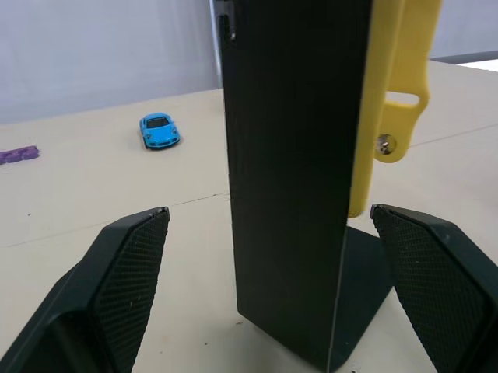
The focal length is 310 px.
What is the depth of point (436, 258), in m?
0.069
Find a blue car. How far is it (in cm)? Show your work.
Location: (158, 127)
Endpoints: (141, 135), (175, 126)
Size in pixels = sqrt((175 - 141)^2 + (135 - 126)^2) = 35 px
Physical size: about 4.5 cm
Depth = focal length * physical size / size in pixels = 310 * 4.5 / 35 = 39.9 cm
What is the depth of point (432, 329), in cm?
7.1
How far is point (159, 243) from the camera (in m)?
0.093
